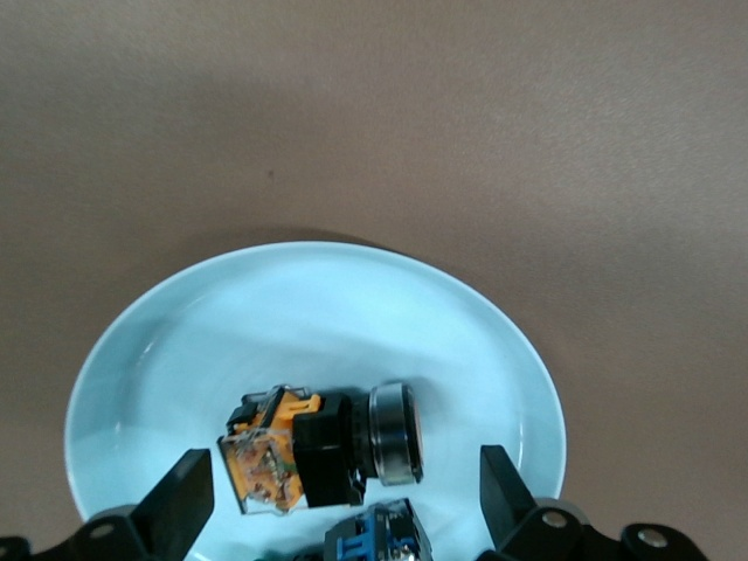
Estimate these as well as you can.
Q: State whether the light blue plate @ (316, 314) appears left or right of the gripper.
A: The light blue plate @ (316, 314)? left.
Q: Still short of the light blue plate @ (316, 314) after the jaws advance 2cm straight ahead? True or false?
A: False.
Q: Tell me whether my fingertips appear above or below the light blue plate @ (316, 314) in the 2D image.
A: The fingertips appear below the light blue plate @ (316, 314) in the 2D image.
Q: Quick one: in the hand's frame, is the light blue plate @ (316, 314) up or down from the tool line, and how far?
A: The gripper should go 5.1cm up.
